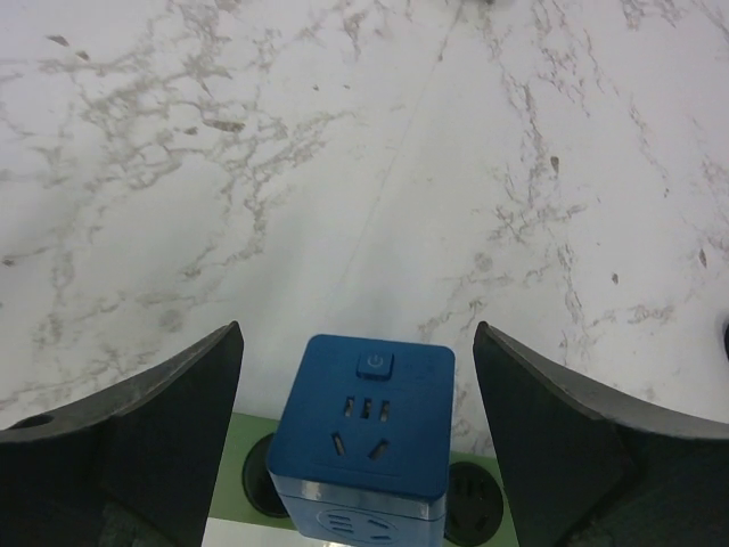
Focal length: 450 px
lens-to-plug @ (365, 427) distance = 14.9cm
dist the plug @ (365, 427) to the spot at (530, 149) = 26.5cm
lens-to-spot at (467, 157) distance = 32.0cm
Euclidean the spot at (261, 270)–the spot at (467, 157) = 16.8cm
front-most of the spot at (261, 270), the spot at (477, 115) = The spot at (261, 270)
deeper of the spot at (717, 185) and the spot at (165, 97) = The spot at (717, 185)
